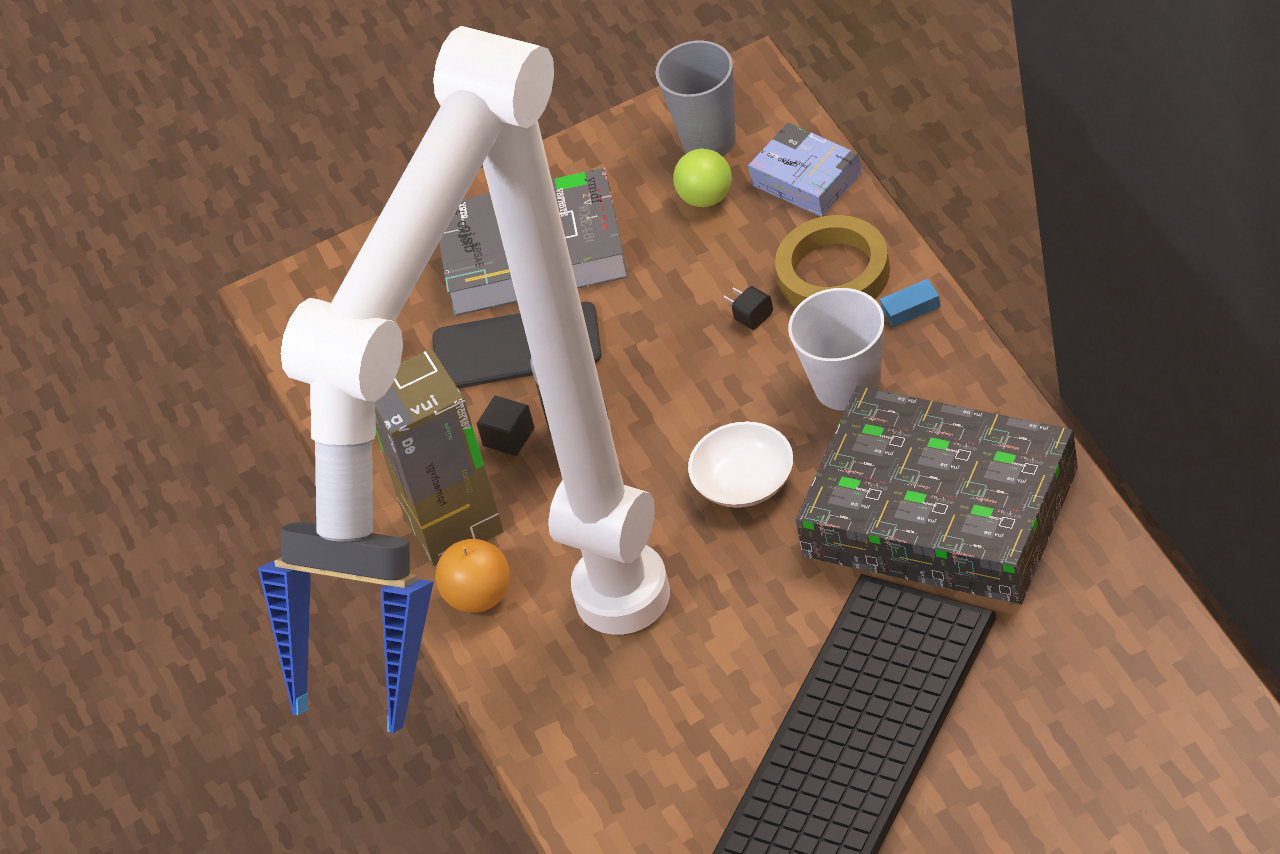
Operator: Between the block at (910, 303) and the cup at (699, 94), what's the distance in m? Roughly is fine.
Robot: 0.3m.
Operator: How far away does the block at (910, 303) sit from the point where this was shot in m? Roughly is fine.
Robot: 3.8m.
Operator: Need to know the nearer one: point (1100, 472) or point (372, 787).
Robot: Point (1100, 472).
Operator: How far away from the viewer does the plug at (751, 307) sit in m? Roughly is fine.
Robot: 3.9m.
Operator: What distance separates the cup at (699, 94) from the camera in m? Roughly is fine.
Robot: 3.9m.
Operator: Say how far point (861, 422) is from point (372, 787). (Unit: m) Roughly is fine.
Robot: 1.1m.
